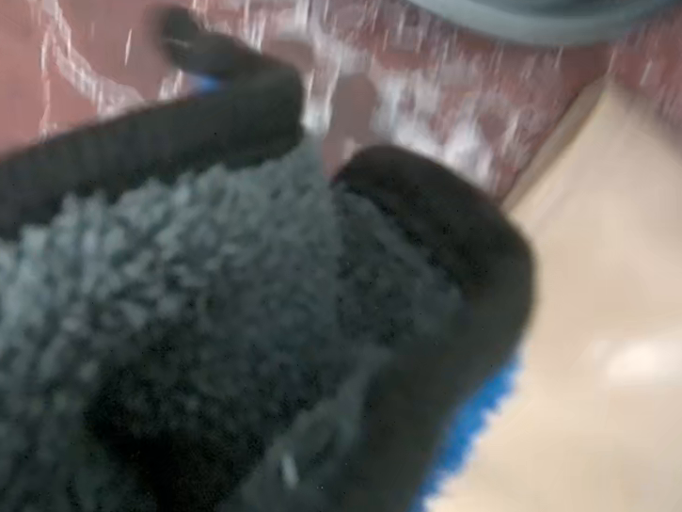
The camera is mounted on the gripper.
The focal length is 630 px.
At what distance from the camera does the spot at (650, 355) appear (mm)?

284

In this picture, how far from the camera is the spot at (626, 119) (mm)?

276

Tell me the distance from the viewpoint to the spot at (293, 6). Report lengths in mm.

259

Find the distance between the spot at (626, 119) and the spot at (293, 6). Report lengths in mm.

135

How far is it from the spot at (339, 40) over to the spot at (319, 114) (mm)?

29

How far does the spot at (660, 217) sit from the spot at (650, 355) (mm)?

50

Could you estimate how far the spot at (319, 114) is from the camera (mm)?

265

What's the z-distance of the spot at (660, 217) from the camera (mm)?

281

